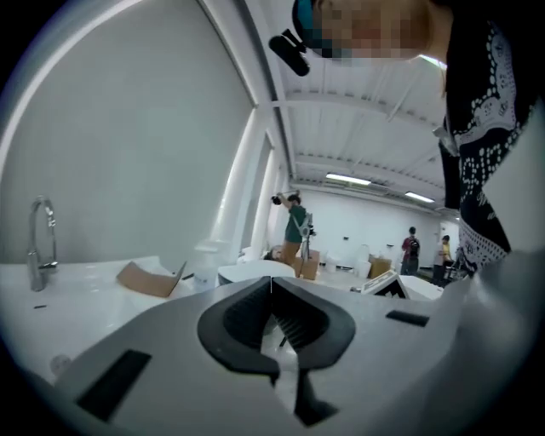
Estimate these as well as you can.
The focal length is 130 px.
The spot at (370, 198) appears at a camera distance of 3.7 meters.
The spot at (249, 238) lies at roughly 2.3 meters from the camera.
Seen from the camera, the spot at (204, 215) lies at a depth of 1.1 meters.
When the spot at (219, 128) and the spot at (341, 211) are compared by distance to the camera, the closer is the spot at (219, 128).
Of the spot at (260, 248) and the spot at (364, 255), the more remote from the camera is the spot at (364, 255).
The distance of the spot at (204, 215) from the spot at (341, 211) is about 4.3 meters.
